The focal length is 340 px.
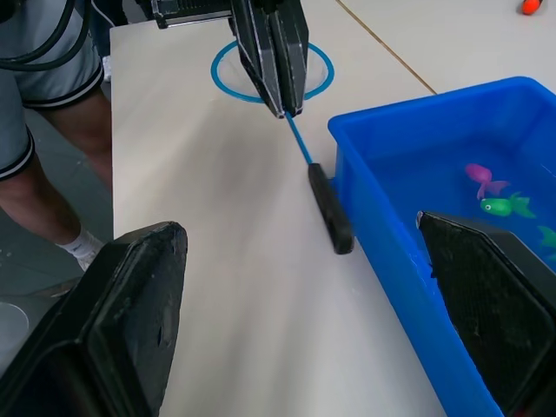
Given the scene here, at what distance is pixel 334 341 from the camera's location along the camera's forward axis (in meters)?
0.26

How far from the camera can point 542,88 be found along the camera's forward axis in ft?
0.96

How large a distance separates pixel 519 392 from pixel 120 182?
0.38 metres

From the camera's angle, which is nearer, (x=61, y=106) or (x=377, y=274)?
(x=377, y=274)

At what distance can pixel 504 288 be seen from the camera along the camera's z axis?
64mm

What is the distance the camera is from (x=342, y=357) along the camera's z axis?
25.6cm

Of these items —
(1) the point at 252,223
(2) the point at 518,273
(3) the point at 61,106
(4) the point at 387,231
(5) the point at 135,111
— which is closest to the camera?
(2) the point at 518,273

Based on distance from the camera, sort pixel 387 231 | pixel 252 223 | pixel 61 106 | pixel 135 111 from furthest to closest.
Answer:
pixel 61 106, pixel 135 111, pixel 252 223, pixel 387 231

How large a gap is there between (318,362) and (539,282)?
22.2 centimetres

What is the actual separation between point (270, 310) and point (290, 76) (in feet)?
0.64

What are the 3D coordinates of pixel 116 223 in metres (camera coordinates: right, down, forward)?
(-0.161, 0.018, 0.336)

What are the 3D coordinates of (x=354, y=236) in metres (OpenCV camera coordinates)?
(0.069, 0.028, 0.311)

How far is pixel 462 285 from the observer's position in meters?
0.08

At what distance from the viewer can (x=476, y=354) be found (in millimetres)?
75

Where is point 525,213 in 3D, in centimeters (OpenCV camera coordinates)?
(21.2, 0.6, 29.0)

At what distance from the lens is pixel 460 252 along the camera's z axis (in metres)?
0.08

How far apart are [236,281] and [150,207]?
0.413ft

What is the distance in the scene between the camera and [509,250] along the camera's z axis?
6.7cm

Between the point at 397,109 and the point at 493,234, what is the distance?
22.9cm

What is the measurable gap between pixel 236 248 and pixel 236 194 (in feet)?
0.21

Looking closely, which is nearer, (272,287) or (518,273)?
(518,273)

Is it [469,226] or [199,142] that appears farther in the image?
[199,142]

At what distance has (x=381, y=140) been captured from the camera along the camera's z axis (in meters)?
0.29
